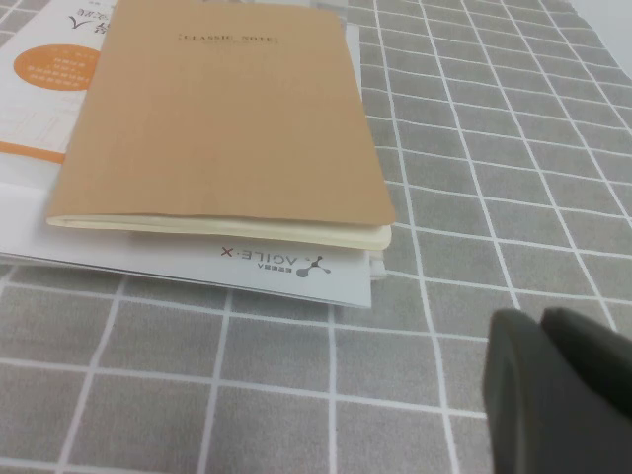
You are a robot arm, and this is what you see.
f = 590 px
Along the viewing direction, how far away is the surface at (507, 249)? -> 0.334 m
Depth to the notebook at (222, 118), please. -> 0.289 m
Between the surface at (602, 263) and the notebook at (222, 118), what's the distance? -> 0.225 m
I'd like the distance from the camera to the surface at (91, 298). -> 0.263 m
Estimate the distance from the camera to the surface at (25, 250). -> 0.248 m
